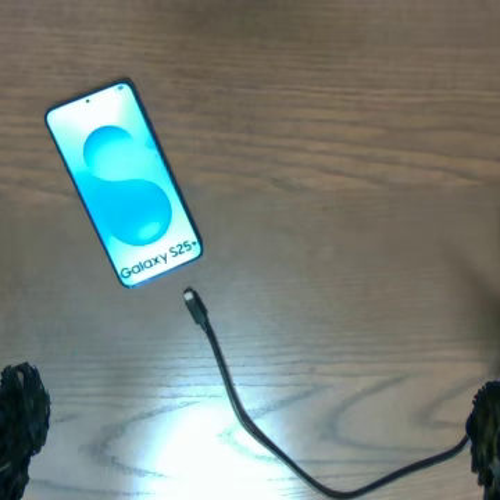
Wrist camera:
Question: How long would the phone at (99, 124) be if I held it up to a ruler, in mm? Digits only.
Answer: 154

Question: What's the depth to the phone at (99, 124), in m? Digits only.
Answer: 0.360

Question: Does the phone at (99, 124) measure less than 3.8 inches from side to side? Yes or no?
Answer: Yes.

